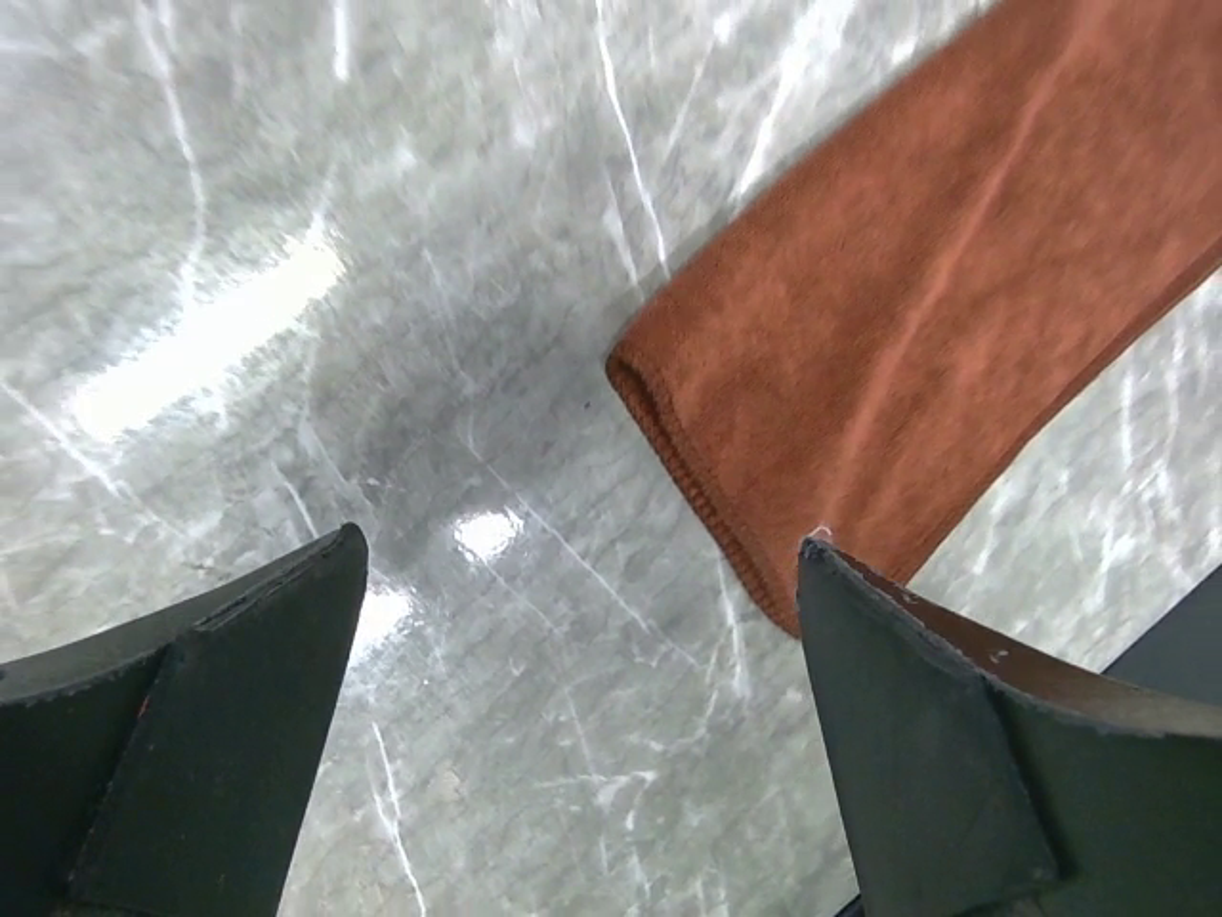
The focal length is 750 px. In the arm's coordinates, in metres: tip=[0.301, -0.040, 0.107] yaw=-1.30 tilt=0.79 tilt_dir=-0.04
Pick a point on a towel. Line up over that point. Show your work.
Towel: pixel (919, 306)
Spot straight below the gripper: (502, 478)
Error right in the image ~ 0.150 m
Error up in the image ~ 0.059 m
Image right, in the arm's axes = (cos(yaw), sin(yaw)) = (cos(-1.30), sin(-1.30)) = (0.267, -0.964)
Image up, in the arm's axes = (-sin(yaw), cos(yaw)) = (0.964, 0.267)
Move = error right * image right + error up * image up = 0.150 * (0.267, -0.964) + 0.059 * (0.964, 0.267) = (0.097, -0.129) m
Goal = tip + move = (0.301, -0.040) + (0.097, -0.129) = (0.398, -0.169) m
Length of the move = sqrt(0.097**2 + (-0.129)**2) = 0.161 m
Already lined up (within 0.02 m)? 0.161 >= 0.02, so no
